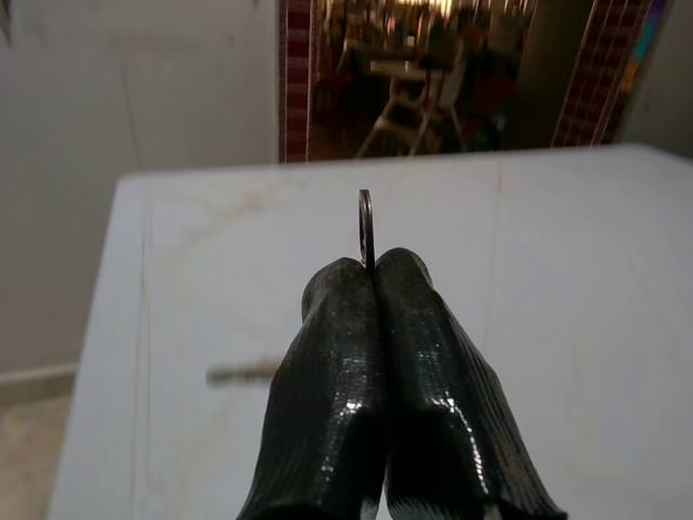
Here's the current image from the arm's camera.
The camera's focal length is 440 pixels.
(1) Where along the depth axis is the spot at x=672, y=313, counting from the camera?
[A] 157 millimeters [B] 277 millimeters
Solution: B
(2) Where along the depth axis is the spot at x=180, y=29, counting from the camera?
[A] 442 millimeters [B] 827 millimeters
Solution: B
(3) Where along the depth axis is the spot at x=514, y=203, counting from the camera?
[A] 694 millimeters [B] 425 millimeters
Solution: B
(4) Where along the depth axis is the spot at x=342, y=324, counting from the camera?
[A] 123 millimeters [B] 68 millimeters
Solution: B
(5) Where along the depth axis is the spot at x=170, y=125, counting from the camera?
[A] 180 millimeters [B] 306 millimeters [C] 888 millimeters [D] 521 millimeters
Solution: C
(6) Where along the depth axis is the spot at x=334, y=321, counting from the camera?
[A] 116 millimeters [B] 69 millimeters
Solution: B
